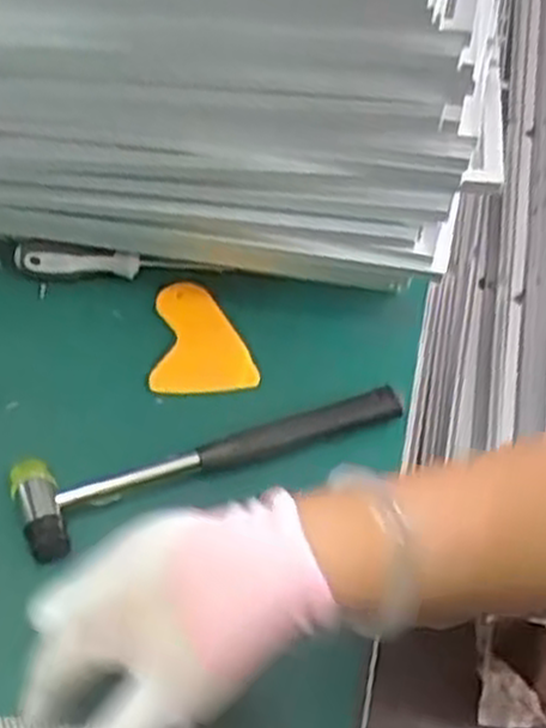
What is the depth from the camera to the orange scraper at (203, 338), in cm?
64.6
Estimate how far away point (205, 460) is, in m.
0.561
